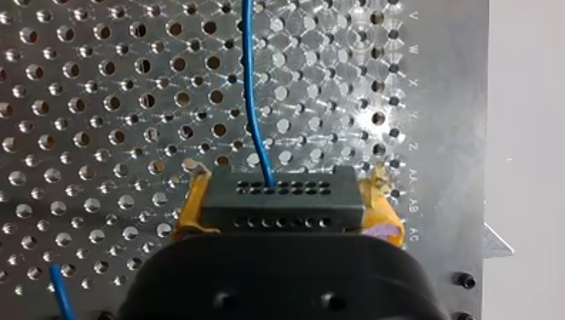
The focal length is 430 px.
- I need the actual distance from the point at (x=164, y=87) to the point at (x=521, y=102), not the on-screen one.
a. 0.334 meters
b. 0.232 meters
- b
- How far from the camera would you say the point at (x=237, y=159) is?
a. 0.159 meters
b. 0.443 meters
c. 0.266 meters
d. 0.095 meters
- c
- Quick check: how far is the connector seen at (x=266, y=196) from the point at (x=23, y=296)?
a. 0.151 meters
b. 0.349 meters
c. 0.531 meters
d. 0.230 meters
- d
